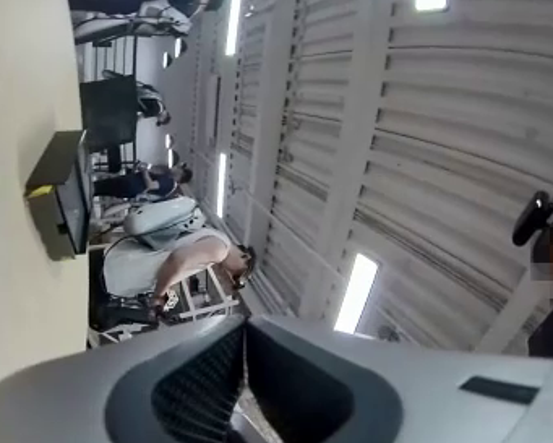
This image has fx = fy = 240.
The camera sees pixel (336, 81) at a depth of 92.0 in.
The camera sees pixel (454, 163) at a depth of 62.7 in.
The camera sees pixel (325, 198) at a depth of 111.4 in.
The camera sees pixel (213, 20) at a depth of 123.5 in.
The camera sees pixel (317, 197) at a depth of 115.4 in.
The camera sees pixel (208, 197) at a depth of 167.4 in.
